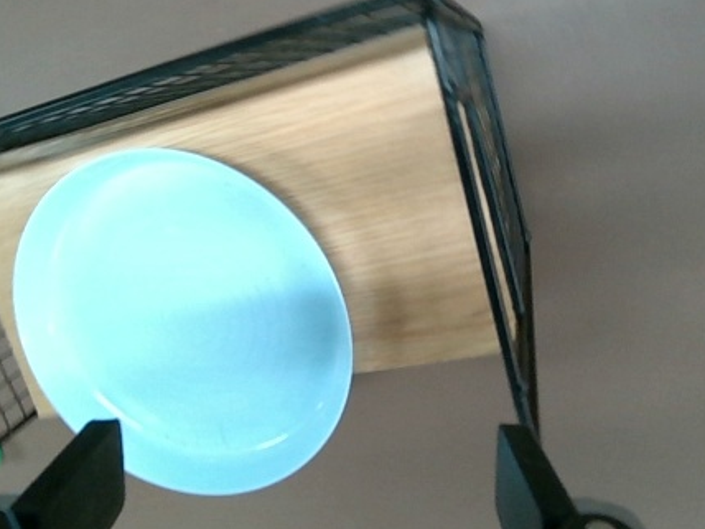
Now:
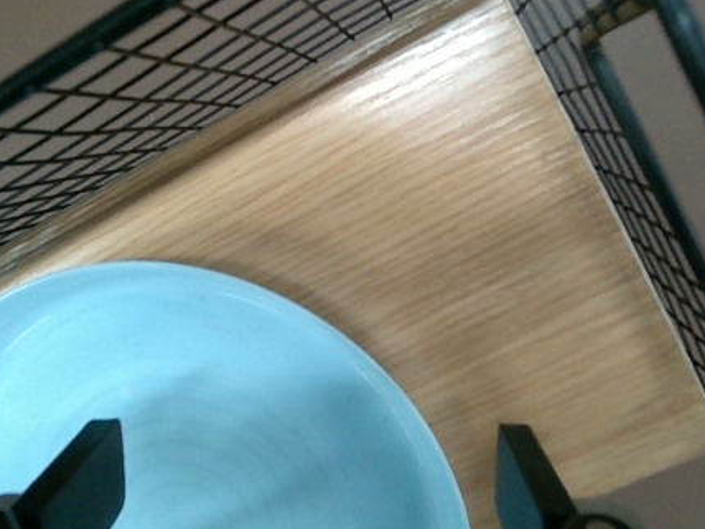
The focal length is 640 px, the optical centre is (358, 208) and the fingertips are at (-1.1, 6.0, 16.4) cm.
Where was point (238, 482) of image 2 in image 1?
[227, 298]
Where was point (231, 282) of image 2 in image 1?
[245, 180]
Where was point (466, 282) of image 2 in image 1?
[388, 213]
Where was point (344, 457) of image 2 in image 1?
[292, 299]
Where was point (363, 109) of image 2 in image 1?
[346, 91]
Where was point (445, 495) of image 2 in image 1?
[345, 335]
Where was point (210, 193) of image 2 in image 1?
[245, 119]
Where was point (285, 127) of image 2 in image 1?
[297, 90]
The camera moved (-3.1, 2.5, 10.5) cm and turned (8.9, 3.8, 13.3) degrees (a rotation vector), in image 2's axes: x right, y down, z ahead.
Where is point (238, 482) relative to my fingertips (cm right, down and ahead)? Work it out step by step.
Same point in image 1: (227, 298)
Lens distortion: small
Corrected for the turn = (227, 298) rotated by (-8.9, -3.8, -13.3) degrees = (214, 439)
Shift in y = 439 - 482 = -43 px
Pixels from centre = 439 - 208 = 231 px
Depth = (focal length * move down - pixels from centre * move ahead) / shift = (640 * 2.5 - 231 * 10.5) / (-43) = (1600 - 2425.5) / (-43) = -825.5 / (-43) = 19.2 cm
Right of the camera = (x - centre x) * depth / focal length = (238 - 358) * 19.2 / 640 = -3.6 cm
Down from the camera = (y - centre y) * depth / focal length = (482 - 208) * 19.2 / 640 = 8.2 cm
From the fingertips = (right, down, depth) - fingertips = (-3.6, 8.2, 19.2) - (-1.1, 6.0, 16.4) = (-2.5, 2.2, 2.8) cm
Between the fingers? no
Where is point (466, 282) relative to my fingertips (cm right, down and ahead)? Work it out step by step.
Same point in image 1: (388, 213)
Lens distortion: small
Corrected for the turn = (388, 213) rotated by (-8.9, -3.8, -13.3) degrees = (358, 310)
Shift in x = 358 - 466 = -108 px
Pixels from centre = 358 - 358 = 0 px
Depth = (focal length * move right - pixels from centre * move ahead) / shift = (640 * (-3.1) - 0 * 10.5) / (-108) = (-1984 - 0) / (-108) = -1984 / (-108) = 18.4 cm
Right of the camera = (x - centre x) * depth / focal length = (466 - 358) * 18.4 / 640 = 3.1 cm
Down from the camera = (y - centre y) * depth / focal length = (282 - 208) * 18.4 / 640 = 2.1 cm
From the fingertips = (right, down, depth) - fingertips = (3.1, 2.1, 18.4) - (-1.1, 6.0, 16.4) = (4.2, -3.9, 2.0) cm
Between the fingers? no
